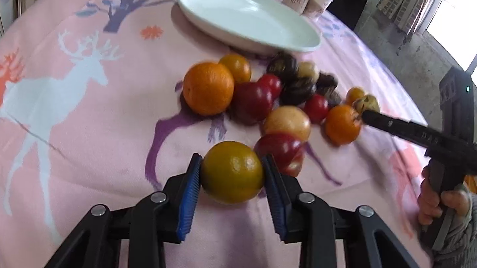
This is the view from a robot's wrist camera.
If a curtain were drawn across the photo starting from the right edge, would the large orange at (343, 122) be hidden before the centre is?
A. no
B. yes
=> B
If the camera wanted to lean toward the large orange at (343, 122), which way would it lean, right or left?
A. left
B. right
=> B
